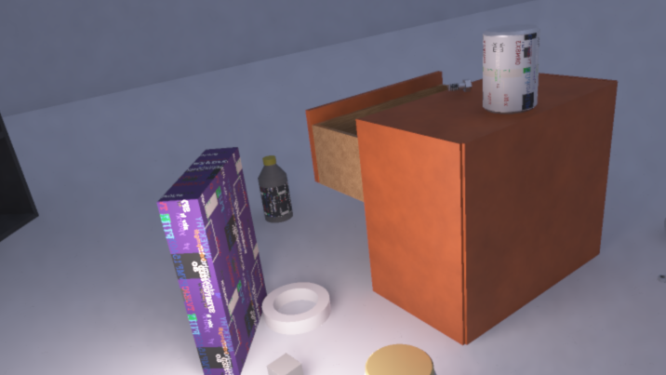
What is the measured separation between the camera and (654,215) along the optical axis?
106.5cm

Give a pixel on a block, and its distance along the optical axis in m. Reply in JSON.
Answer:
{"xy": [286, 374], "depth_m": 0.713}

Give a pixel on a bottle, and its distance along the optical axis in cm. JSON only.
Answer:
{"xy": [274, 192], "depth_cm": 119.9}

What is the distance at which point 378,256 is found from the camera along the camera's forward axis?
0.884m

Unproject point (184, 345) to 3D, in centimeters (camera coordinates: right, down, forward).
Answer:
(-23.8, 25.3, 85.0)

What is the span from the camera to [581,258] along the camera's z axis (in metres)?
0.923

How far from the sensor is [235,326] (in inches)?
30.14

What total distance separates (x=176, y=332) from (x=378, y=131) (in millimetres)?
471

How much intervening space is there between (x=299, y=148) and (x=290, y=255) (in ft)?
2.239

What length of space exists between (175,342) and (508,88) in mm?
638

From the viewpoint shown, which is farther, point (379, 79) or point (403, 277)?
point (379, 79)

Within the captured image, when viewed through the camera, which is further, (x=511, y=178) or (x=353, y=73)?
(x=353, y=73)

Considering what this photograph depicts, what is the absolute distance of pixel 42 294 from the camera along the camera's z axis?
41.32 inches

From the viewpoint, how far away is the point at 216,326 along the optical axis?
28.94 inches

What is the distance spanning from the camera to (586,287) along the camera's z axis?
0.872m

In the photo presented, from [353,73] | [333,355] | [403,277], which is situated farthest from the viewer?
[353,73]

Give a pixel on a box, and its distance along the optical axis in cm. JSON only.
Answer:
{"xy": [216, 259], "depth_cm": 70.7}

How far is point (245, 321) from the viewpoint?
2.658ft

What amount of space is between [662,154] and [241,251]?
1.102 meters

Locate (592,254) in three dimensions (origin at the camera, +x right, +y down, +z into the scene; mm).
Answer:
(458, 118, 944)
